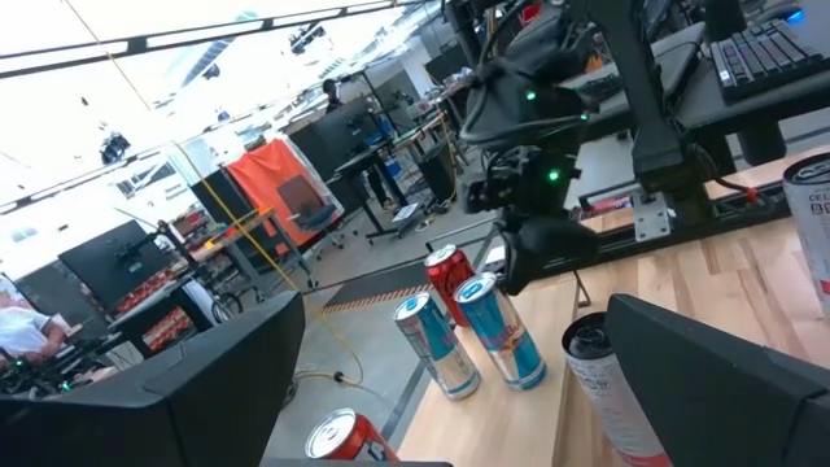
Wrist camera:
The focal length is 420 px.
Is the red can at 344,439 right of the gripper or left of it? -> left
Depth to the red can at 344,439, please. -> 0.369 meters
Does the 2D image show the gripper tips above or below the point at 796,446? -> above
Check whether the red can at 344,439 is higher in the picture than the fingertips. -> no
